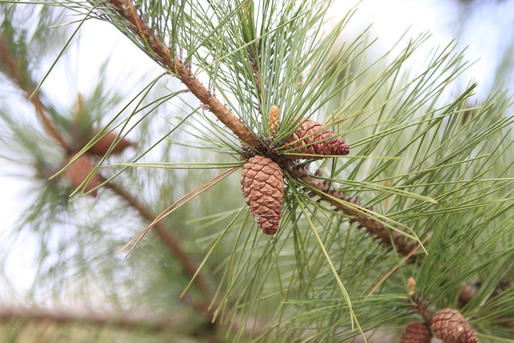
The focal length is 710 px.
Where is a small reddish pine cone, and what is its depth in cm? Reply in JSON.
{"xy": [264, 191], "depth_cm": 47.3}
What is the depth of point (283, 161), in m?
0.507
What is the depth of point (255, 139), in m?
0.497
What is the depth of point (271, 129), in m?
0.491
